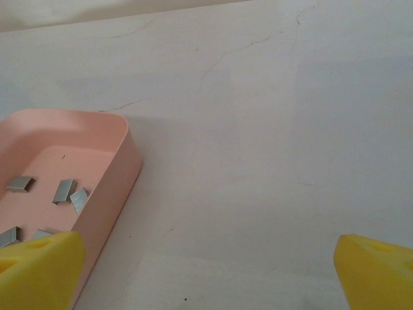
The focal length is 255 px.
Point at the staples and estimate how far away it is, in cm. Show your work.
Pixel: (64, 190)
Opposite edges: (58, 203), (70, 179)
Apparent span = sqrt((70 - 58)^2 + (203 - 179)^2) = 27 px
Real span ≈ 2.2 cm
Depth = focal length * real span / apparent span = 255 * 2.2 / 27 = 20.8 cm
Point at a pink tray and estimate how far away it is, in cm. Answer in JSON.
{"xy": [119, 187], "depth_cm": 17.8}
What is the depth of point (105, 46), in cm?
36.2
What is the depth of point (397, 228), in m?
0.14
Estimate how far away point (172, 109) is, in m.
0.25
